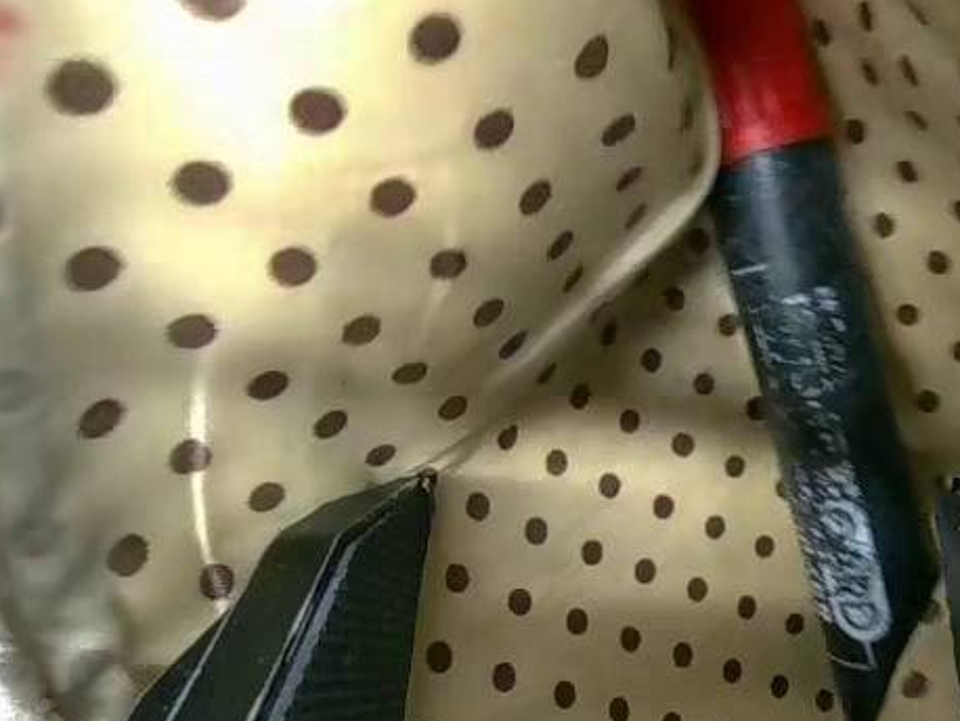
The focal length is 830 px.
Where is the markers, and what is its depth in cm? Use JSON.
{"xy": [816, 474], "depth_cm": 10.3}
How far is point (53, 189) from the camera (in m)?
0.065
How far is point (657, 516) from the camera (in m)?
0.108
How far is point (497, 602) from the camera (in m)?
0.104
